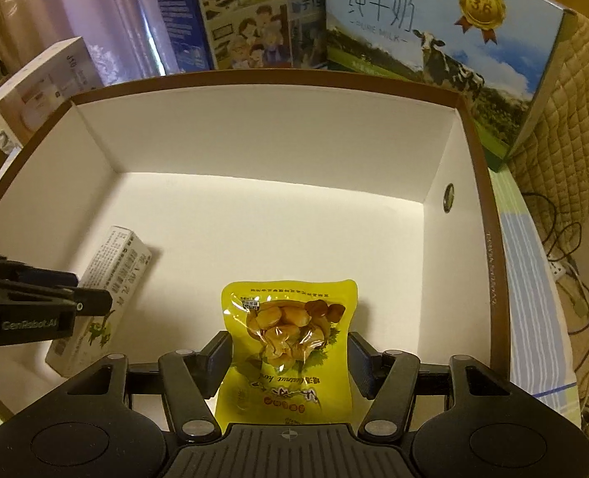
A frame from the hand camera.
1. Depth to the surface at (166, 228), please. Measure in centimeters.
Around 26.9 centimetres.
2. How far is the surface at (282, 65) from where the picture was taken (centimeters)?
Around 36.2 centimetres.
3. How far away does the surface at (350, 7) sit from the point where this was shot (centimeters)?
Around 29.4 centimetres.
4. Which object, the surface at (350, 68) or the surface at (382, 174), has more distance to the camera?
The surface at (350, 68).
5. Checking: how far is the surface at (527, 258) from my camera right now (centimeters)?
Around 23.0 centimetres.
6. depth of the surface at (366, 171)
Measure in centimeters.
Around 24.9 centimetres.
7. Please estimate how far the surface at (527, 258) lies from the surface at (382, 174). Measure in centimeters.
Around 16.0 centimetres.
